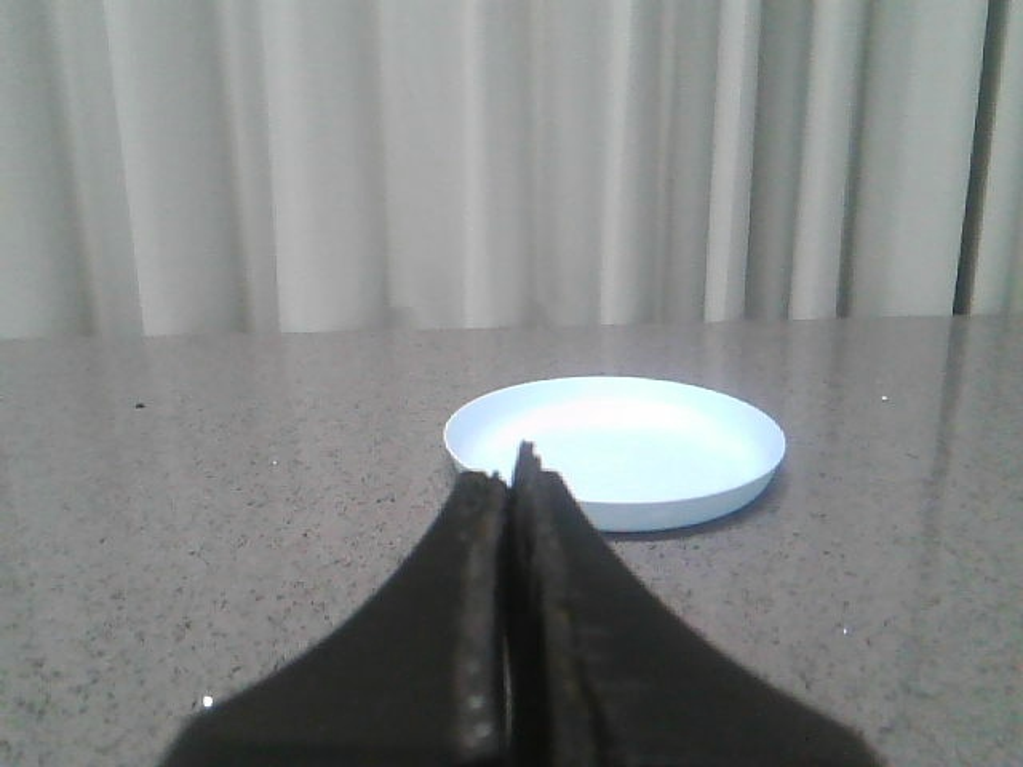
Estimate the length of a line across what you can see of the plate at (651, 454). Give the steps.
Real size: about 17.5 cm
Edge pixels: (451, 453), (782, 453)
Apparent size = 782 - 451 = 331 px
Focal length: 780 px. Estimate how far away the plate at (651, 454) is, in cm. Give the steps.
Distance from the camera = focal length * real size / apparent size = 780 * 17.5 / 331 = 41.2 cm
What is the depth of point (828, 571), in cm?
32.7
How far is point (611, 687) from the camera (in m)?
0.07
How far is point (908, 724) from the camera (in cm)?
24.2
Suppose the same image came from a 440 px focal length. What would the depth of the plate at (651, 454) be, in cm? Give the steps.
Distance from the camera = focal length * real size / apparent size = 440 * 17.5 / 331 = 23.3 cm
